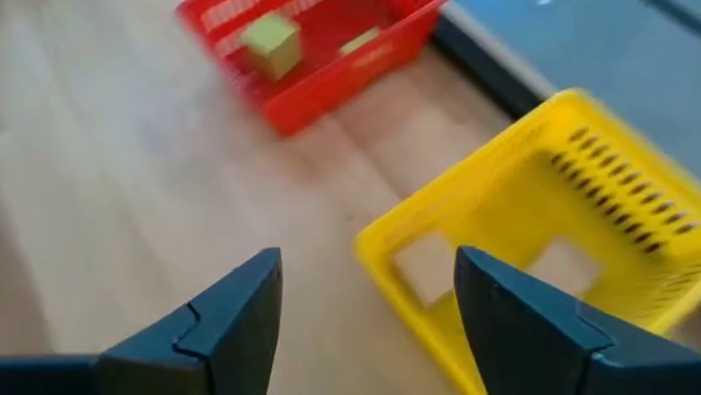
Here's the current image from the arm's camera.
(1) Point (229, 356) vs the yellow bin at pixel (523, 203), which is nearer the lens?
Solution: point (229, 356)
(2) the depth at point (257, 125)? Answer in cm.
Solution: roughly 31.1 cm
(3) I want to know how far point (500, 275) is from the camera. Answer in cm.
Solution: roughly 8.8 cm
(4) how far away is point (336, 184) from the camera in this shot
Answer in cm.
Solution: roughly 29.1 cm
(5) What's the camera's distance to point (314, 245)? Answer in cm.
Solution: roughly 27.4 cm
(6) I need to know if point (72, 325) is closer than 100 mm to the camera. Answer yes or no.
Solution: no
